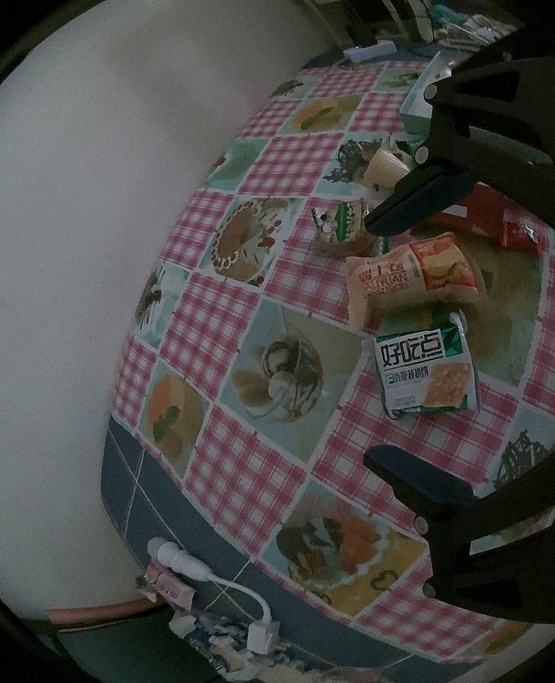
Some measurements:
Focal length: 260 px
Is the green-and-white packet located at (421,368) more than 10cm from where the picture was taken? Yep.
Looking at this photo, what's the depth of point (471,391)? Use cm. 13.3cm from the camera.
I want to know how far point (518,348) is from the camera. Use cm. Estimated at 13.6cm.
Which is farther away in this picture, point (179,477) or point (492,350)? That's point (179,477).
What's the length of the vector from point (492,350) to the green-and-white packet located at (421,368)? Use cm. Close to 6.3cm.
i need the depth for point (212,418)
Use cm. It's 26.2cm away.
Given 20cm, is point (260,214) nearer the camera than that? Nope.
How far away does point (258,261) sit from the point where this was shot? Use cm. Approximately 27.4cm.
